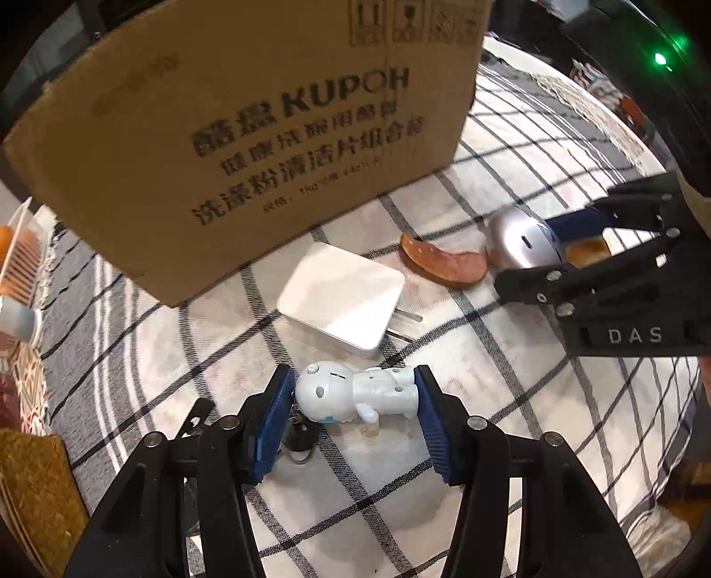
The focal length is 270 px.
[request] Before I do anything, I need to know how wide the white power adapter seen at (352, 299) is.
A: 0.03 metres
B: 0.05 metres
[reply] B: 0.05 metres
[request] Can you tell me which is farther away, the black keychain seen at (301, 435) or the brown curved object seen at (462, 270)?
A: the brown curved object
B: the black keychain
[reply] A: the brown curved object
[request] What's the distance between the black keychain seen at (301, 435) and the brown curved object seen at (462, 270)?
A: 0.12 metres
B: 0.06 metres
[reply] A: 0.12 metres
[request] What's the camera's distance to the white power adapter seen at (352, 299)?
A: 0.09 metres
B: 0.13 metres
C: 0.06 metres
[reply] B: 0.13 metres
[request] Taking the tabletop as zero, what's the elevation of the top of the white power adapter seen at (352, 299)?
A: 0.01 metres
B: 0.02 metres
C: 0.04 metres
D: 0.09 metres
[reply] B: 0.02 metres
